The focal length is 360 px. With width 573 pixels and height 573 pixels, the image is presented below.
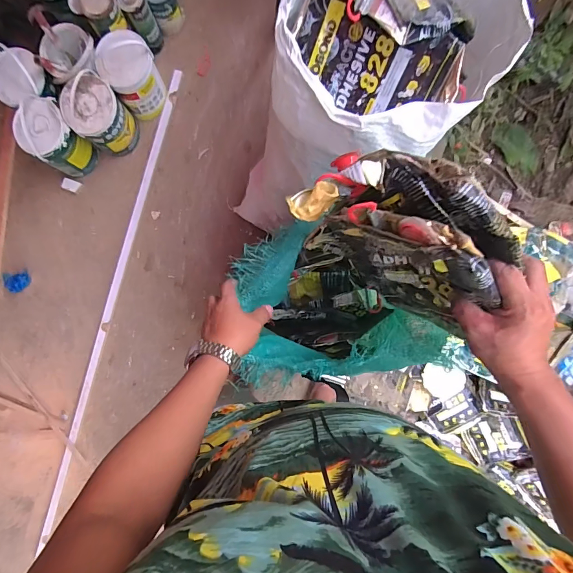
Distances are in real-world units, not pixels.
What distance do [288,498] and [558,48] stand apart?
1.771 m

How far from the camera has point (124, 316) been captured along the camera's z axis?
1.321 metres

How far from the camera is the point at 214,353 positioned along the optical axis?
1.487 feet

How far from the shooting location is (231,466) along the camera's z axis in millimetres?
292

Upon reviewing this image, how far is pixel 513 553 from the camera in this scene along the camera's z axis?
7.64 inches

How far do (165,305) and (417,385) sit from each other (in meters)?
0.994

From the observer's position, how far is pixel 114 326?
4.317 ft

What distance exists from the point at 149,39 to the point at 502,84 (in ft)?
4.129

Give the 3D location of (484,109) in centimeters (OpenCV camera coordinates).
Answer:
(69.4, -61.6, 144.0)

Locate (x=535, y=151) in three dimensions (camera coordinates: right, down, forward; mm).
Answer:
(928, -495, 1533)

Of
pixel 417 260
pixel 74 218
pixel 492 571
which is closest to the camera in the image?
pixel 492 571

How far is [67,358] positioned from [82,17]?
116.2 cm

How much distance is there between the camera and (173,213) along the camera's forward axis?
4.421 ft

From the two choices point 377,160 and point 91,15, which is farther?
point 91,15

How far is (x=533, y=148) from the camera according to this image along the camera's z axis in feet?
5.025

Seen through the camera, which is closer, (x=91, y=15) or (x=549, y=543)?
(x=549, y=543)

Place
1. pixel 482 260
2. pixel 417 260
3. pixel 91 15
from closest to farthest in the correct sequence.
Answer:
pixel 482 260, pixel 417 260, pixel 91 15

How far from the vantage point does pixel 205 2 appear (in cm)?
141.4

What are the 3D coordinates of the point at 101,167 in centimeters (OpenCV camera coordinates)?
(-70.6, -44.2, 136.2)

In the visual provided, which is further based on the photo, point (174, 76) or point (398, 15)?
point (174, 76)

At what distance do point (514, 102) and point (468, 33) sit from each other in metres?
1.066

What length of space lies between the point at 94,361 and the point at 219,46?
4.135 ft

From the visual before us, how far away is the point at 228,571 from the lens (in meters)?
0.164
